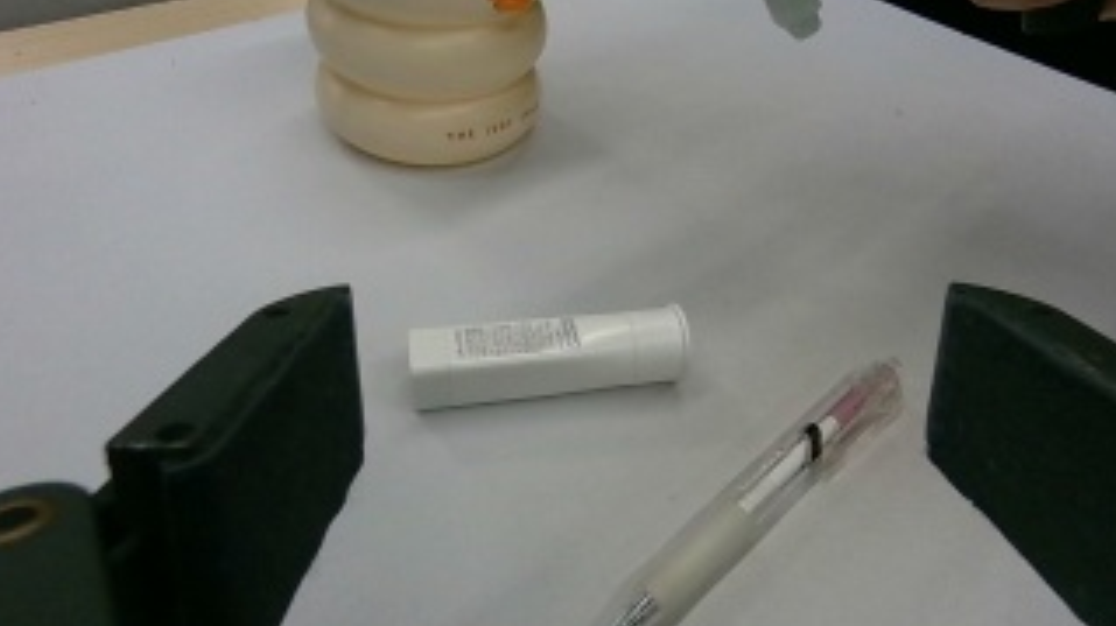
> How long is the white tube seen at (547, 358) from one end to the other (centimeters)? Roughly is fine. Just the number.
9
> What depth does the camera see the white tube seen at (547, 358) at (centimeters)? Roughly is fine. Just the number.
23
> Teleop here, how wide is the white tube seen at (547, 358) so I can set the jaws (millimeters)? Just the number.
23
